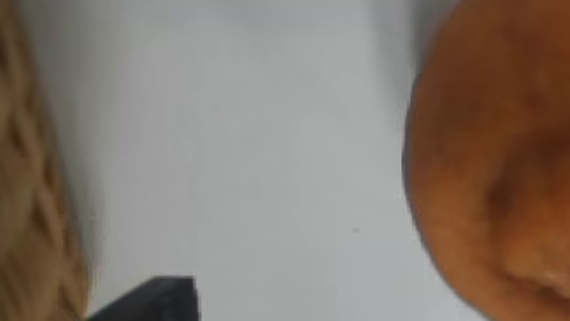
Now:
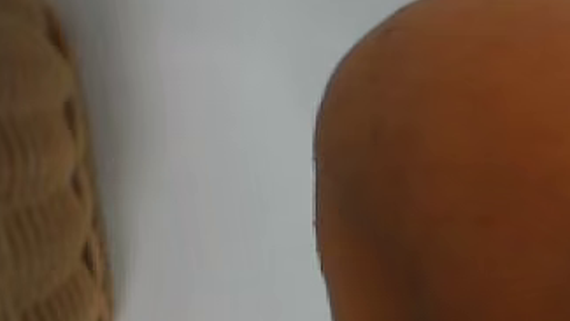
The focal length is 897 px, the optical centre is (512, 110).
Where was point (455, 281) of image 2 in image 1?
moved
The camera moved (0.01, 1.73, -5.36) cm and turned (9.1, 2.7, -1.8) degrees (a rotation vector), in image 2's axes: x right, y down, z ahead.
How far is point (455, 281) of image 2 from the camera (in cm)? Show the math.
Match in image 1: it moved, so can't triangulate
Estimated depth ≈ 9.9 cm
